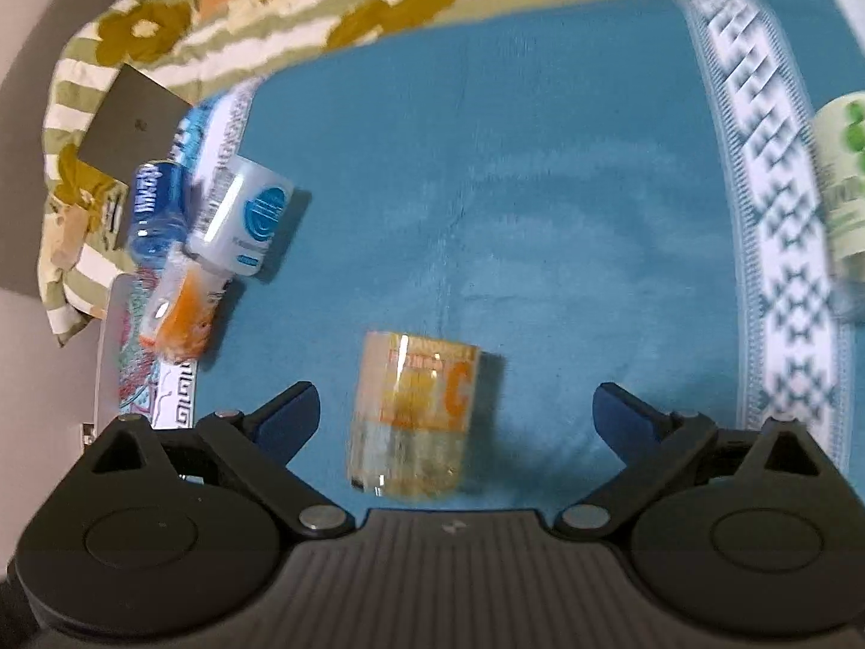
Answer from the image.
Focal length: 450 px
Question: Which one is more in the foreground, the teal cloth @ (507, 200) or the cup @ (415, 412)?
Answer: the cup

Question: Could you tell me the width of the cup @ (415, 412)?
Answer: 5.5 cm

